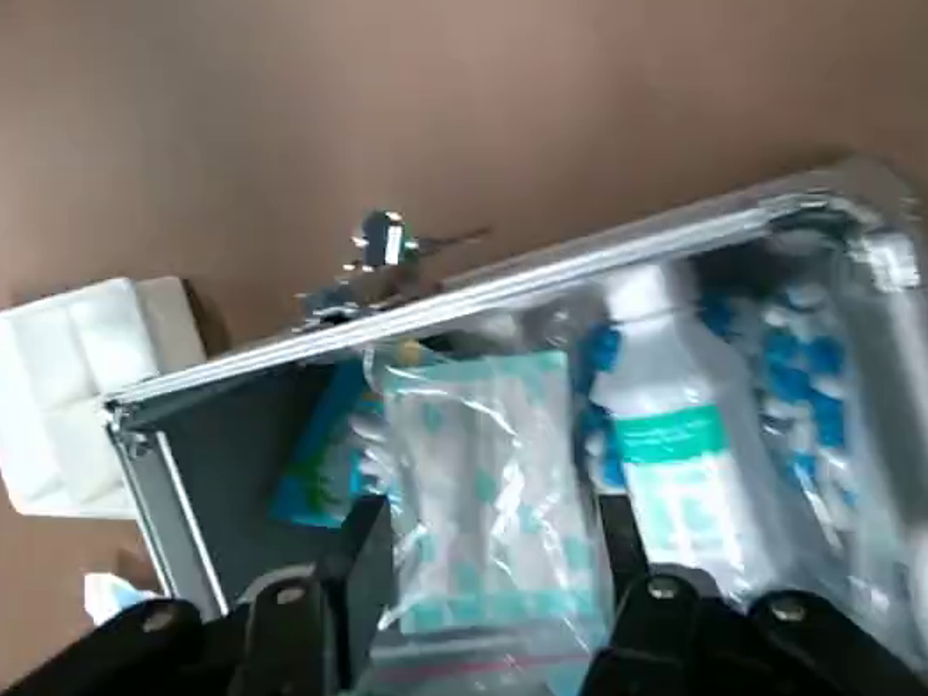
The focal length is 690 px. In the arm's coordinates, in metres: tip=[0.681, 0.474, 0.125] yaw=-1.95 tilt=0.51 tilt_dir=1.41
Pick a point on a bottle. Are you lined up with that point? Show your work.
Bottle: at (669, 447)
Where the gripper would land: (607, 419)
Offset right in the picture ≈ 0.021 m
Offset up in the picture ≈ -0.004 m
Picture right, in the arm's axes = (cos(yaw), sin(yaw)) = (cos(-1.95), sin(-1.95)) = (-0.370, -0.929)
Picture up, in the arm's axes = (-sin(yaw), cos(yaw)) = (0.929, -0.370)
Move = offset right × picture right + offset up × picture up = 0.021 × (-0.370, -0.929) + (-0.004) × (0.929, -0.370) = (-0.011, -0.018) m
Goal = tip + move = (0.681, 0.474) + (-0.011, -0.018) = (0.670, 0.456) m
Length of the move = √((-0.011)² + (-0.018)²) = 0.021 m
Lined up (within 0.02 m)? 0.021 ≥ 0.02, so no
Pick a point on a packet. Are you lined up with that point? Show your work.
Packet: at (479, 507)
Where the gripper would land: (607, 419)
Offset right in the picture ≈ -0.040 m
Offset up in the picture ≈ -0.037 m
Picture right, in the arm's axes = (cos(yaw), sin(yaw)) = (cos(-1.95), sin(-1.95)) = (-0.370, -0.929)
Picture up, in the arm's axes = (-sin(yaw), cos(yaw)) = (0.929, -0.370)
Move = offset right × picture right + offset up × picture up = -0.040 × (-0.370, -0.929) + (-0.037) × (0.929, -0.370) = (-0.020, 0.051) m
Goal = tip + move = (0.681, 0.474) + (-0.020, 0.051) = (0.661, 0.525) m
Length of the move = √((-0.020)² + 0.051²) = 0.055 m
Lined up (within 0.02 m)? 0.055 ≥ 0.02, so no
